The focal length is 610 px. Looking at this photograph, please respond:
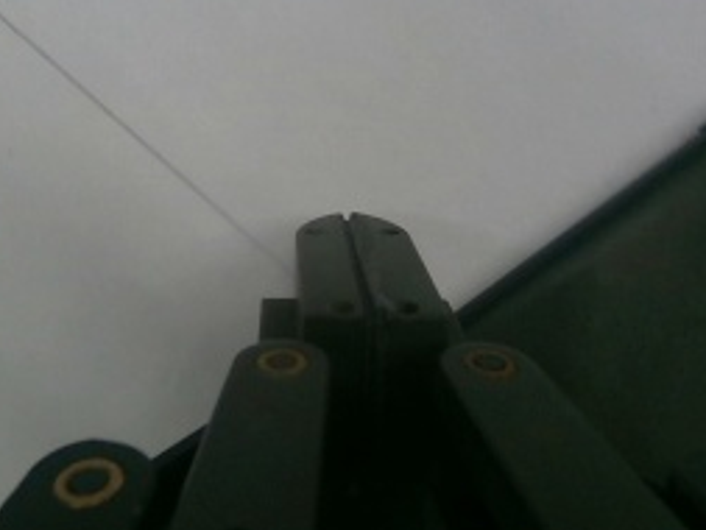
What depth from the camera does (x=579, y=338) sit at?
95mm

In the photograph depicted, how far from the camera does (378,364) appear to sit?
0.249 ft

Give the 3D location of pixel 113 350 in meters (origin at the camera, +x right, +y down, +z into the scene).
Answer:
(-0.045, 0.016, 0.111)

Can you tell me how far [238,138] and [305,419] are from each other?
69 millimetres

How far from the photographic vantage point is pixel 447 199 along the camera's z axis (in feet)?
0.375

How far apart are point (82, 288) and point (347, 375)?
0.063m

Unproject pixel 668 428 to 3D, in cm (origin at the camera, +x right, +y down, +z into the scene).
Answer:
(4.6, 2.4, 9.5)

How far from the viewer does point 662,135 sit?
0.381 feet

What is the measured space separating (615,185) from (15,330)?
115 millimetres

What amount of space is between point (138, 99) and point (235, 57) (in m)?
0.021

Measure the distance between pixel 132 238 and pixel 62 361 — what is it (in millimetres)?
27

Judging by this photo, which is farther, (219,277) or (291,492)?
(219,277)

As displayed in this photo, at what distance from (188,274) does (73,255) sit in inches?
0.90

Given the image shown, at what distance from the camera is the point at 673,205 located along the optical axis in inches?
3.82

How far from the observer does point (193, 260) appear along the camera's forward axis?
4.43 inches

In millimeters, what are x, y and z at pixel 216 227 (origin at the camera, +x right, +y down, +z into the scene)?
(-26, -7, 113)

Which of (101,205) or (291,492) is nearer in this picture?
(291,492)

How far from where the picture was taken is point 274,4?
0.117 meters

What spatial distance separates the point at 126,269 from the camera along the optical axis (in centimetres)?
11.2

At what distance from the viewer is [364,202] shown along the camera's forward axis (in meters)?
0.114

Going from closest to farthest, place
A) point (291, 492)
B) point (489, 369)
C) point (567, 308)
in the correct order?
point (291, 492) < point (489, 369) < point (567, 308)

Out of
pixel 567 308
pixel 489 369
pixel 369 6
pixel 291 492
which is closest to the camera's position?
pixel 291 492

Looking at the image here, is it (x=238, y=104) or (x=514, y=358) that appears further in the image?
(x=238, y=104)
